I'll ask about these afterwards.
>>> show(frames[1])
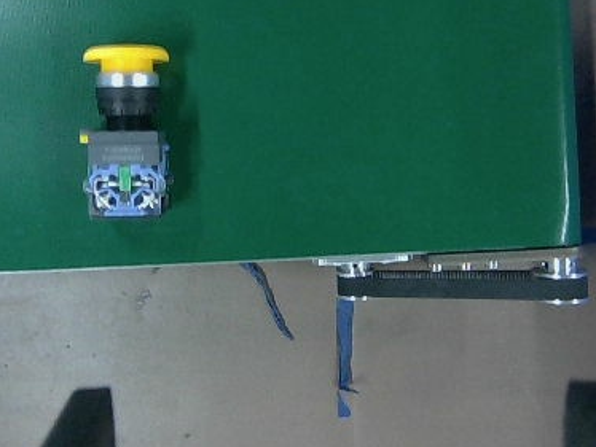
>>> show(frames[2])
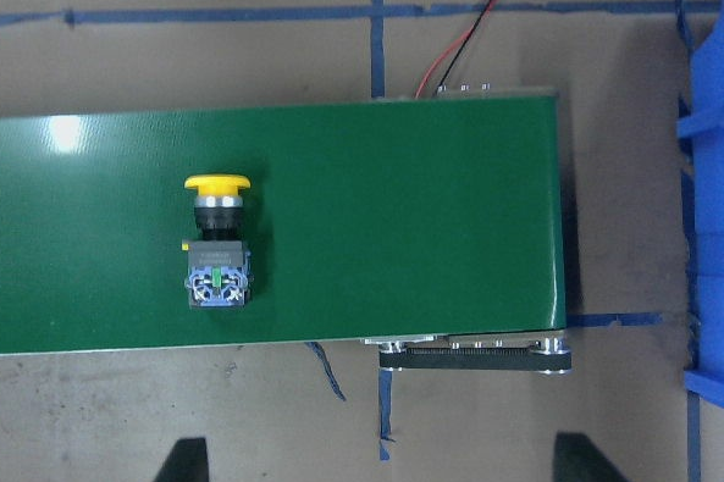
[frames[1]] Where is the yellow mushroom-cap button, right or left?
Left

